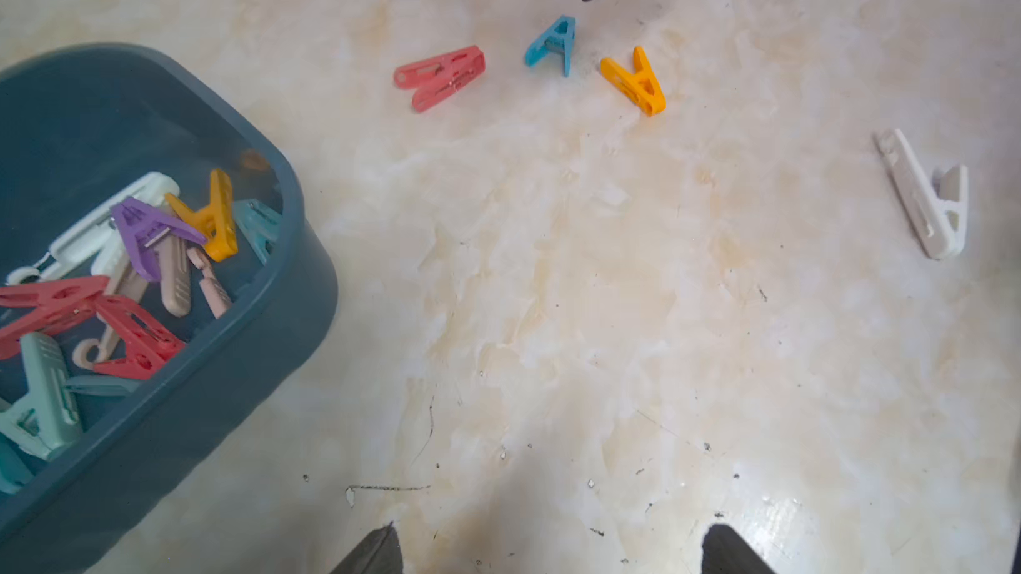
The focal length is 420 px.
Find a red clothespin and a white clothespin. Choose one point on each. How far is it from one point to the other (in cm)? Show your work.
Red clothespin: pixel (442, 74), depth ≈ 25.5 cm
White clothespin: pixel (933, 198), depth ≈ 22.8 cm
Gap in the image plane ≈ 28.5 cm
Depth gap = 25.5 - 22.8 = 2.7 cm
Straight-line distance = sqrt(gap in the image plane^2 + depth gap^2) = sqrt(28.5^2 + 2.7^2) = 28.6 cm
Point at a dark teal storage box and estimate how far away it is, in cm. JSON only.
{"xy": [96, 115], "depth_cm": 19.7}
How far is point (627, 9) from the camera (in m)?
0.30
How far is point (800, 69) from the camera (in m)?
0.28
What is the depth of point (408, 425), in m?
0.19
